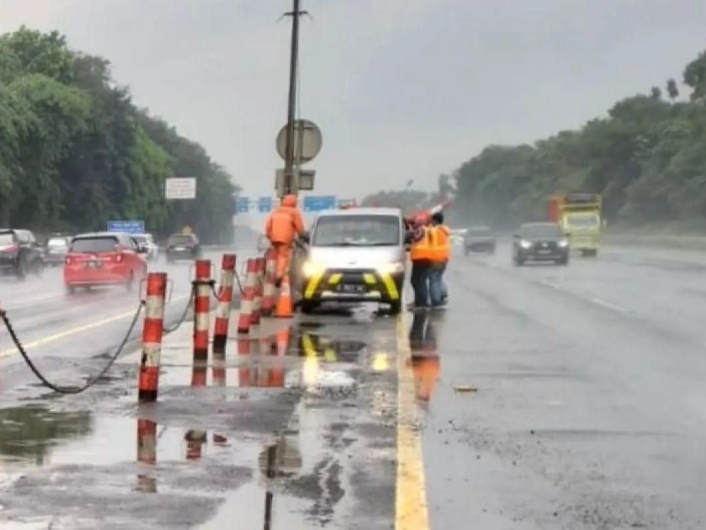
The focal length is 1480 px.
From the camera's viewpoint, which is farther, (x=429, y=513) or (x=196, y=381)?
(x=196, y=381)

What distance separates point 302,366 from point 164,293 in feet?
8.81

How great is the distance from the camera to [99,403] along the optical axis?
38.4ft

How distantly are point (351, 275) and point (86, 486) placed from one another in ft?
56.1

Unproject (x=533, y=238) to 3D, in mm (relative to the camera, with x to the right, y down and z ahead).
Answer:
(7033, -1018, 57806)

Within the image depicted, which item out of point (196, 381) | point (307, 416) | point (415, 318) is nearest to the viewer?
point (307, 416)

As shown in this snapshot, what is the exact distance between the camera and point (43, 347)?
693 inches

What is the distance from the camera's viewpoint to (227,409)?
11325 millimetres

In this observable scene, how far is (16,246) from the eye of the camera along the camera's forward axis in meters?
48.9

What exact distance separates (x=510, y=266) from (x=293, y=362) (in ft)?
139

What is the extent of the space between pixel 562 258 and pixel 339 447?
4833 cm

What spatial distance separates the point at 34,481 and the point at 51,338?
36.5ft

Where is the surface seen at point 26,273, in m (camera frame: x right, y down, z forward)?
(-11.07, 0.30, 50.19)

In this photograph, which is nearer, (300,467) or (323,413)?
(300,467)

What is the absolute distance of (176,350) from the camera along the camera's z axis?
1663 centimetres

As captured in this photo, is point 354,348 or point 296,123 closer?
point 354,348

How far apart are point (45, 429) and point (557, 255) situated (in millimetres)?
48071

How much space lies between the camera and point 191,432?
32.9ft

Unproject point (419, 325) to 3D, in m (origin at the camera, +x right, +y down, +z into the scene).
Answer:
(0.99, 0.90, 22.03)

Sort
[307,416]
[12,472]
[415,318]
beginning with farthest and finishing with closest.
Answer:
[415,318] → [307,416] → [12,472]

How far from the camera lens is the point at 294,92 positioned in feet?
102

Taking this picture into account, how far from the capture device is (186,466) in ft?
28.4

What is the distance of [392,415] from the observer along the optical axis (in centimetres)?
1114
